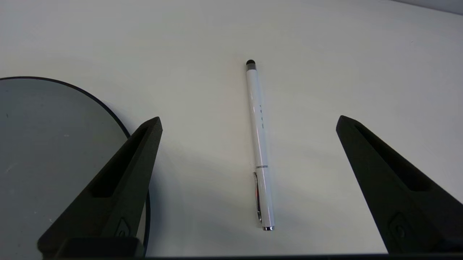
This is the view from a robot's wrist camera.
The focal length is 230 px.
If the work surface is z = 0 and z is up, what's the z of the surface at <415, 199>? 0.125 m.
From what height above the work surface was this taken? 0.199 m.
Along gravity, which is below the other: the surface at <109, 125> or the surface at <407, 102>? The surface at <407, 102>.
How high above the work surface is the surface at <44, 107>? 0.017 m.
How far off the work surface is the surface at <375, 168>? 0.108 m.
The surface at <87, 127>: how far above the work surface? 0.015 m.
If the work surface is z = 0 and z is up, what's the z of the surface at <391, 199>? 0.115 m.
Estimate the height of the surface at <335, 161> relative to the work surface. 0.000 m.
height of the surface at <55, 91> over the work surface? 0.024 m.
